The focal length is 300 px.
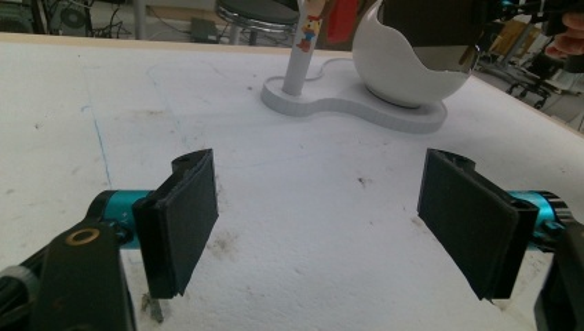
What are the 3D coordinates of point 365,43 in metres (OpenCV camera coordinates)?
(0.079, -0.132, 0.321)

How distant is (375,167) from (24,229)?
0.778ft

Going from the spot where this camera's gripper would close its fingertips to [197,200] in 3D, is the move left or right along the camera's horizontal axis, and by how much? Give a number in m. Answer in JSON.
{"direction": "left", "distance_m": 0.037}

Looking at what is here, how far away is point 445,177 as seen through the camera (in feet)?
0.306

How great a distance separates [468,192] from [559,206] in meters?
0.021

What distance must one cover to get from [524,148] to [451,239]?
15.49 inches

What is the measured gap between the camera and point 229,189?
0.651ft

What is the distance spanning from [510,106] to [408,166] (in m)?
0.378

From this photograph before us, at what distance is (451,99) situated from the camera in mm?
461

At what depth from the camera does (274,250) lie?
6.74 inches

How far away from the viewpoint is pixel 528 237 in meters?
0.070

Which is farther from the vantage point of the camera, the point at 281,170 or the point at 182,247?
the point at 281,170

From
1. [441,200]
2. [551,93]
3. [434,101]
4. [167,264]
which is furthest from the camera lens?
[551,93]

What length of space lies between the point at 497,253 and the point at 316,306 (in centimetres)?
10.1

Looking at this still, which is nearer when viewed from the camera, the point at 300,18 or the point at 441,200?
the point at 441,200

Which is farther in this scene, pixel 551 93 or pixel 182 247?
pixel 551 93

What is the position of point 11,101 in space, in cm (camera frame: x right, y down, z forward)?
(-19.9, -4.6, 21.0)

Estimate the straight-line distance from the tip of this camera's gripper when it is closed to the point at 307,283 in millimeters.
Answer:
73

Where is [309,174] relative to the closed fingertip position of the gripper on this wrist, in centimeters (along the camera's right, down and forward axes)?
(0.3, -0.1, 11.8)

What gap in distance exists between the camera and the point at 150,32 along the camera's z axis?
1.964 m

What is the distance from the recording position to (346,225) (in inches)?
7.90

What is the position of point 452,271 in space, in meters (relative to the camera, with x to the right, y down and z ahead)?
(0.104, 0.068, 0.193)

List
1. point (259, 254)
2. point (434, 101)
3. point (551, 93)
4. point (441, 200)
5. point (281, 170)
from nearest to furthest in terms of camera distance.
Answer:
1. point (441, 200)
2. point (259, 254)
3. point (281, 170)
4. point (434, 101)
5. point (551, 93)

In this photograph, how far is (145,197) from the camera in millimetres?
74

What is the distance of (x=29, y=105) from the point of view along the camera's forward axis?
0.212 m

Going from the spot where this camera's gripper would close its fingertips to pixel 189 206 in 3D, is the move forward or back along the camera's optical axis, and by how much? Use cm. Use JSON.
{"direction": "back", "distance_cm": 3.3}

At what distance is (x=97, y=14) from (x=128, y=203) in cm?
245.6
